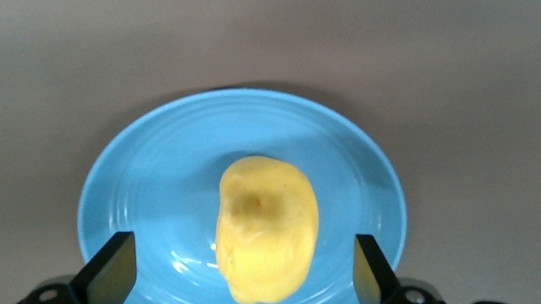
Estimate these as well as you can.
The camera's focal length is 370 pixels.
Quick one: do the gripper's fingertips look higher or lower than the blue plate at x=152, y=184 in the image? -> lower
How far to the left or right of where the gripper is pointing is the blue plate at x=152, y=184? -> left by 6 cm
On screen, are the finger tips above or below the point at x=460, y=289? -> above
